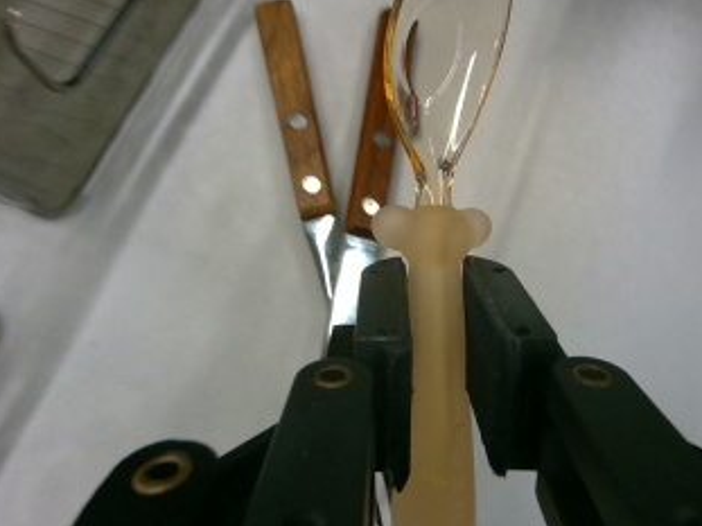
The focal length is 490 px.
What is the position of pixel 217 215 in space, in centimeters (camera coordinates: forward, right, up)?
(18.4, -4.8, 1.7)

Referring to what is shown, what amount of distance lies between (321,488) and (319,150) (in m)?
0.141

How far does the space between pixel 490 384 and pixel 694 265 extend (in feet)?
0.461

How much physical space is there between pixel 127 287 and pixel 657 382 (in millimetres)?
187

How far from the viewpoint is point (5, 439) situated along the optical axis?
0.535 ft

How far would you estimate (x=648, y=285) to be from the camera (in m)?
0.169

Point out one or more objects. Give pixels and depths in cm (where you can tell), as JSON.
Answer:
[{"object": "clear plastic spoon", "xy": [445, 71]}, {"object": "wood-handled knife", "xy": [299, 129], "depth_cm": 18.0}]

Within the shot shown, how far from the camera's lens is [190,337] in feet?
0.560

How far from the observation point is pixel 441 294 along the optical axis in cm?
9.4

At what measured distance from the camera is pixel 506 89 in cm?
19.6

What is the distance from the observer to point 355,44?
0.205 meters

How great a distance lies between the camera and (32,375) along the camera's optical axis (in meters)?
0.169

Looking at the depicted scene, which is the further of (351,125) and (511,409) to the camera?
(351,125)

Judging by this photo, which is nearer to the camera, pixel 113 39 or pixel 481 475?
pixel 481 475

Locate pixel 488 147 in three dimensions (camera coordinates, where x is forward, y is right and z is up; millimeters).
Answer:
(188, 54, 45)

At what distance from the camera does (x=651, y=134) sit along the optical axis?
0.188 m

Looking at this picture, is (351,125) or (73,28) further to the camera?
(351,125)

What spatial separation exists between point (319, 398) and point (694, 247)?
172 millimetres
